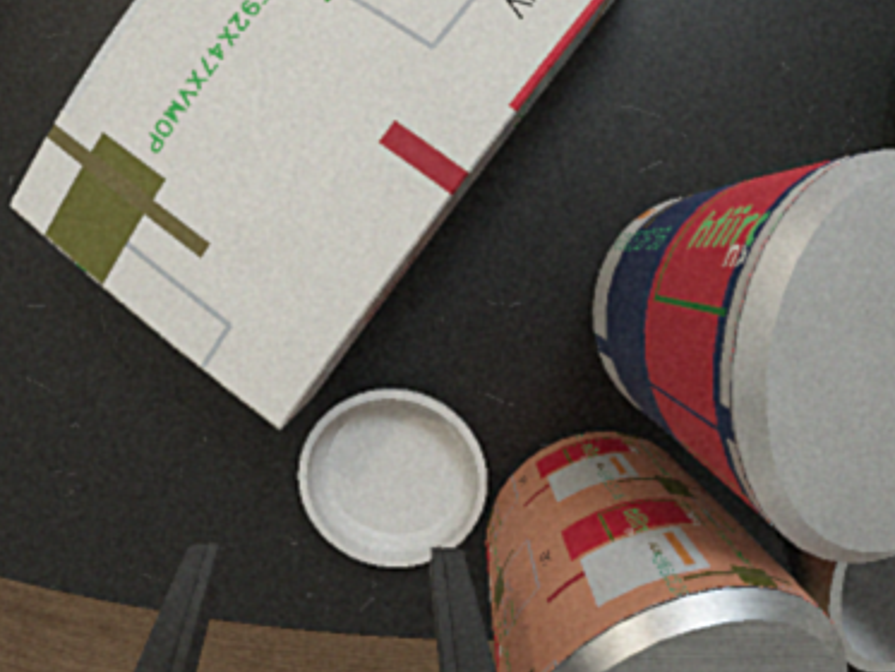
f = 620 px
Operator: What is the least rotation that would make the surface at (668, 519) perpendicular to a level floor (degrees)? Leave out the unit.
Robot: 0
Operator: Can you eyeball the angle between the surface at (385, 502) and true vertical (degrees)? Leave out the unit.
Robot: 90
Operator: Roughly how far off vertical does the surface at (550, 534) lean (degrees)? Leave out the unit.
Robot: 0
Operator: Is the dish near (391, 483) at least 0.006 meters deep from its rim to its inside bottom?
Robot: yes
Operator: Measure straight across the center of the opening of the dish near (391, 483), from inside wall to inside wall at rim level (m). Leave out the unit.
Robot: 0.054
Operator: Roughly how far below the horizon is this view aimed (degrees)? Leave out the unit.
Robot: 83
